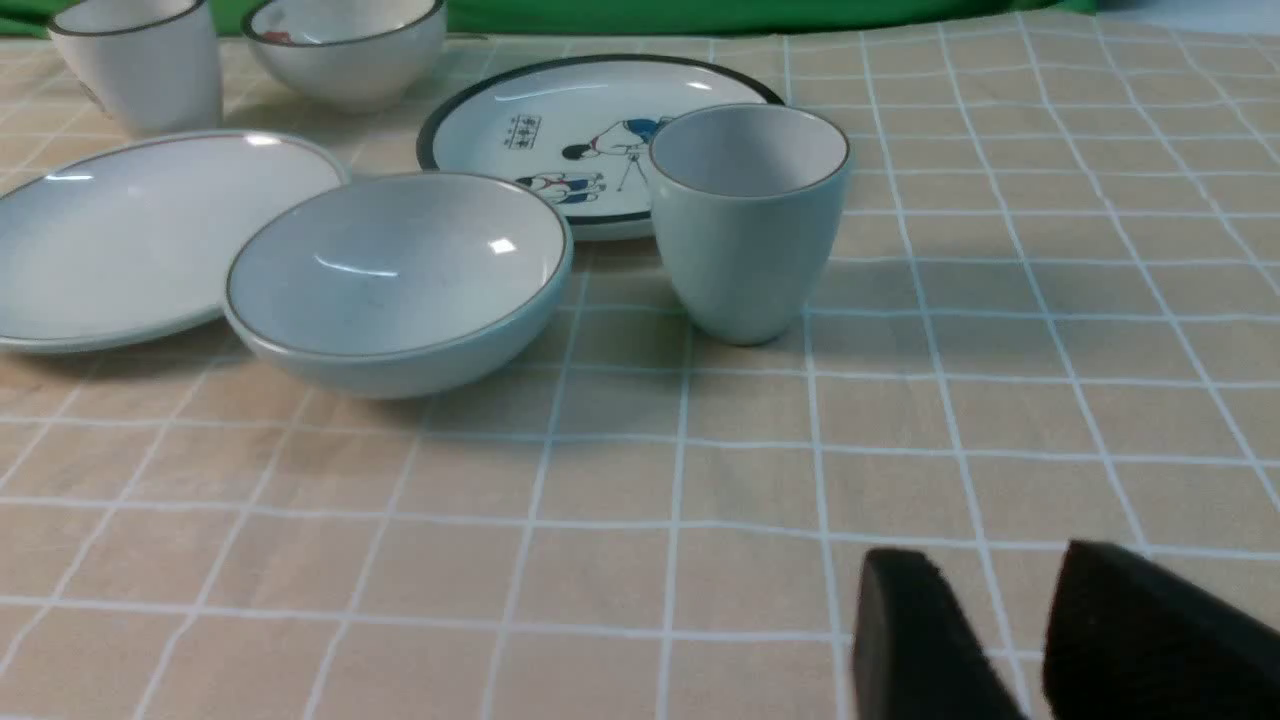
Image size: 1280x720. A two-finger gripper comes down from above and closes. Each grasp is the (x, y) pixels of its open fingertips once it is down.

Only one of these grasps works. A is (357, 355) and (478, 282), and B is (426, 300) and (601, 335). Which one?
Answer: B

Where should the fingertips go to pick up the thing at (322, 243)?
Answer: [[418, 324], [598, 273]]

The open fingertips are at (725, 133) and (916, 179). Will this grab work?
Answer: No

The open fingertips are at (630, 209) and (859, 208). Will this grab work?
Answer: Yes

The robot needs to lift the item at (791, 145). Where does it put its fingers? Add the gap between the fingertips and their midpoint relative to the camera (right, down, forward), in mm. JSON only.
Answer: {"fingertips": [[627, 215], [862, 220]], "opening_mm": 90, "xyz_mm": [33, -61, 350]}

